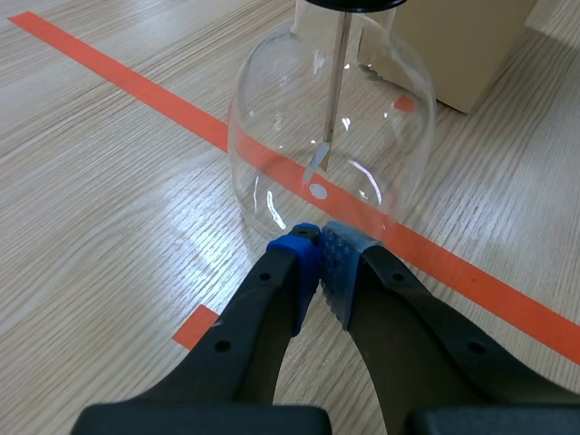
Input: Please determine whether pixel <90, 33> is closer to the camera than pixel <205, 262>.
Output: no
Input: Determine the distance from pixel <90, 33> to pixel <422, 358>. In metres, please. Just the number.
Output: 0.352
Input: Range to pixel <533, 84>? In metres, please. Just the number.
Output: 0.286
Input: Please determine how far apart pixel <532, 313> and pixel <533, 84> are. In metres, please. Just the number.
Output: 0.207
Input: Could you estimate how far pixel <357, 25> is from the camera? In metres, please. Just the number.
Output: 0.109
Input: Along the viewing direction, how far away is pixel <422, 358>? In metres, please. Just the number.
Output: 0.072
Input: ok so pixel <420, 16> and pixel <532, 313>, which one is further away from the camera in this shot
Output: pixel <420, 16>
